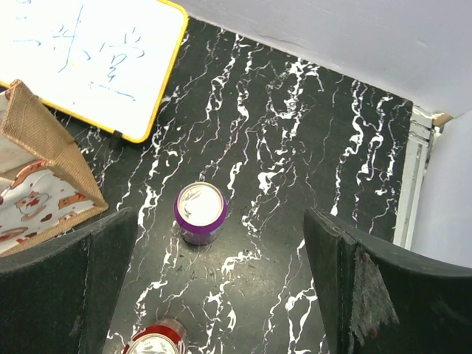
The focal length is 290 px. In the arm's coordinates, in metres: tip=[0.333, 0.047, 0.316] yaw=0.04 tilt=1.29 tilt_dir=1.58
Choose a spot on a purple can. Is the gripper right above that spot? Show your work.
Purple can: pixel (200, 208)
Spot straight below the gripper: (205, 271)
Gap right in the picture ≈ -0.010 m
Gap up in the picture ≈ 0.060 m
Picture right, in the arm's axes = (cos(yaw), sin(yaw)) = (cos(0.04), sin(0.04)) = (0.999, 0.040)
Picture up, in the arm's axes = (-sin(yaw), cos(yaw)) = (-0.040, 0.999)
Move = gap right × picture right + gap up × picture up = -0.010 × (0.999, 0.040) + 0.060 × (-0.040, 0.999) = (-0.012, 0.060) m
Target = tip + move = (0.333, 0.047) + (-0.012, 0.060) = (0.321, 0.107) m
Distance to move = √((-0.012)² + 0.060²) = 0.061 m
Lined up (within 0.02 m)? 0.061 ≥ 0.02, so no
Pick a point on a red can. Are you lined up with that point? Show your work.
Red can: pixel (164, 337)
Spot straight below the gripper: (205, 271)
Gap right in the picture ≈ -0.041 m
Gap up in the picture ≈ -0.074 m
Picture right, in the arm's axes = (cos(yaw), sin(yaw)) = (cos(0.04), sin(0.04)) = (0.999, 0.040)
Picture up, in the arm's axes = (-sin(yaw), cos(yaw)) = (-0.040, 0.999)
Move = gap right × picture right + gap up × picture up = -0.041 × (0.999, 0.040) + (-0.074) × (-0.040, 0.999) = (-0.038, -0.076) m
Target = tip + move = (0.333, 0.047) + (-0.038, -0.076) = (0.295, -0.029) m
Distance to move = √((-0.038)² + (-0.076)²) = 0.085 m
Lined up (within 0.02 m)? 0.085 ≥ 0.02, so no
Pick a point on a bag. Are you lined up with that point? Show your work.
Bag: pixel (49, 192)
Spot straight below the gripper: (205, 271)
Gap right in the picture ≈ -0.189 m
Gap up in the picture ≈ 0.081 m
Picture right, in the arm's axes = (cos(yaw), sin(yaw)) = (cos(0.04), sin(0.04)) = (0.999, 0.040)
Picture up, in the arm's axes = (-sin(yaw), cos(yaw)) = (-0.040, 0.999)
Move = gap right × picture right + gap up × picture up = -0.189 × (0.999, 0.040) + 0.081 × (-0.040, 0.999) = (-0.192, 0.073) m
Target = tip + move = (0.333, 0.047) + (-0.192, 0.073) = (0.141, 0.120) m
Distance to move = √((-0.192)² + 0.073²) = 0.205 m
Lined up (within 0.02 m)? 0.205 ≥ 0.02, so no
